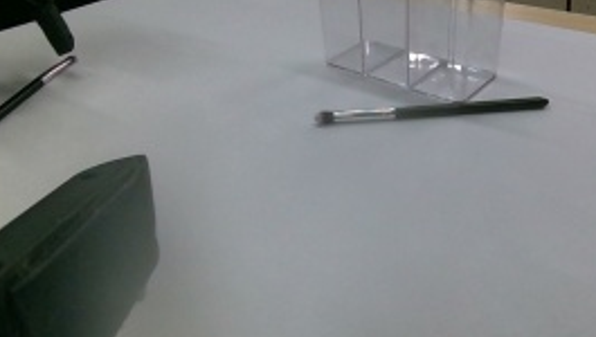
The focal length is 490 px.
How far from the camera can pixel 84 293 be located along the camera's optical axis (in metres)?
0.069

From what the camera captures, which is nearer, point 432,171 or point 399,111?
point 432,171

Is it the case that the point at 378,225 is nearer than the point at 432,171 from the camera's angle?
Yes

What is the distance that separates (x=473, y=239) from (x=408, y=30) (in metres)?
0.154

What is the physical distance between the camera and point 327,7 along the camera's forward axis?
36.3 cm

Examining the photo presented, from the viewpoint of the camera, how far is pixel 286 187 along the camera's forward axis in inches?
10.85

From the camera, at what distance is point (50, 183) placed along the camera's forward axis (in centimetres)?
30.9

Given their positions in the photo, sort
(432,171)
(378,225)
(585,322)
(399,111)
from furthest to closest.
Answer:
(399,111) > (432,171) > (378,225) > (585,322)

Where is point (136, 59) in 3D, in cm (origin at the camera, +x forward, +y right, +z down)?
(45.5, -14.6, -10.0)

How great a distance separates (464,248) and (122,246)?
17.9cm

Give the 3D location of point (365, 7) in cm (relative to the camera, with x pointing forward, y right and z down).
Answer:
(33.4, 4.8, -11.3)

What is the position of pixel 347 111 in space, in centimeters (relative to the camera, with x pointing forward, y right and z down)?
(32.2, 3.3, -3.8)

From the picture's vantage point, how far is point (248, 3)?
55.1cm

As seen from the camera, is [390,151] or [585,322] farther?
[390,151]

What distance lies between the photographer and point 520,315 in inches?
7.48

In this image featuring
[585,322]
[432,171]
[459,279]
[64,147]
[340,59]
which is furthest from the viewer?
[340,59]

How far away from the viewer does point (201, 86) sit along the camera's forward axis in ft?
1.292

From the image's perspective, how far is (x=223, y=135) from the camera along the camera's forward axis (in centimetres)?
32.9

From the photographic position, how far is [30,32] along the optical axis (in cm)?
54.7

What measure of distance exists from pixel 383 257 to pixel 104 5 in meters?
0.521

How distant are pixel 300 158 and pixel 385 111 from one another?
0.068m

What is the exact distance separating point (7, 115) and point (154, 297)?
246 mm

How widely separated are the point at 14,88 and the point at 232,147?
0.753 feet
